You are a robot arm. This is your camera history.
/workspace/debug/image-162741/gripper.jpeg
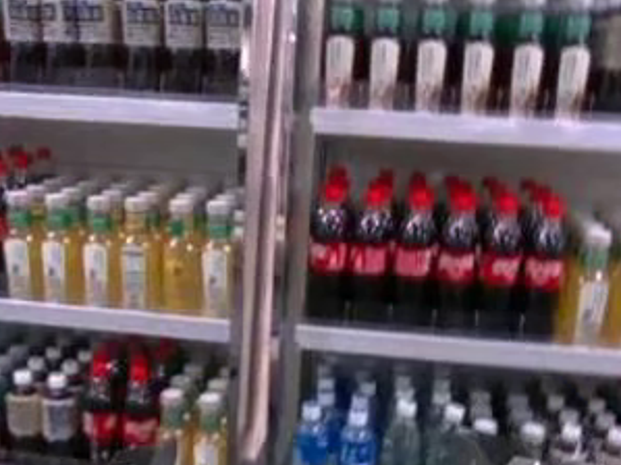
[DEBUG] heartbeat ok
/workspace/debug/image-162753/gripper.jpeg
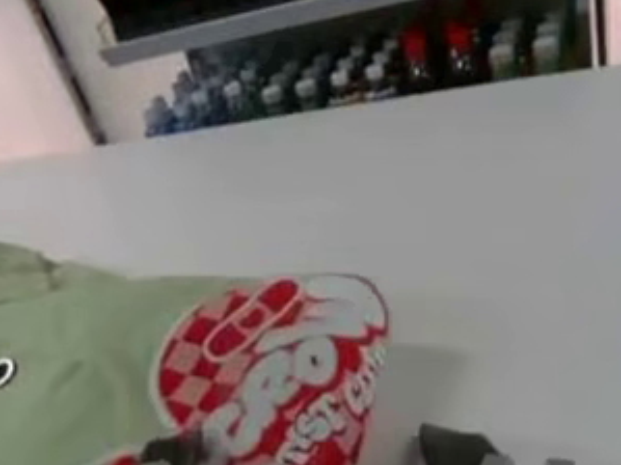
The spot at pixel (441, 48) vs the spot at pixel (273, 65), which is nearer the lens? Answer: It's the spot at pixel (441, 48).
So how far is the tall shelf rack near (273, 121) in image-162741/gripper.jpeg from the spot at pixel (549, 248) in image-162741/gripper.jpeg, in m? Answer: roughly 0.483 m
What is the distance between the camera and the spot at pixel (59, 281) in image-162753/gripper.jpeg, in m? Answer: It's roughly 0.402 m from the lens.
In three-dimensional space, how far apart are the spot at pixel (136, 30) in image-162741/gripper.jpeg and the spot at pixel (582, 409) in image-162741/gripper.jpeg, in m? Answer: Close to 1.030 m.
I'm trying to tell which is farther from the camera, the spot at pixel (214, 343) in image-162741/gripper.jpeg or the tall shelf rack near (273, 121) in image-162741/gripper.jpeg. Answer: The farther one is the spot at pixel (214, 343) in image-162741/gripper.jpeg.
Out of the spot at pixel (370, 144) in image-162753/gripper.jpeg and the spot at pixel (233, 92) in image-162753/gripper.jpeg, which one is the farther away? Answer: That's the spot at pixel (233, 92) in image-162753/gripper.jpeg.
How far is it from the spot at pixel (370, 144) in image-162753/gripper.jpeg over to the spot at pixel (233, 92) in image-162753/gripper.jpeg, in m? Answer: ~0.968 m
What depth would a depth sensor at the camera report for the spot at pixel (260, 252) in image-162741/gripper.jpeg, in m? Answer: Its depth is about 1.044 m.
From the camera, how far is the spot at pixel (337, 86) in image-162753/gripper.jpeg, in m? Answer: Around 1.274 m.
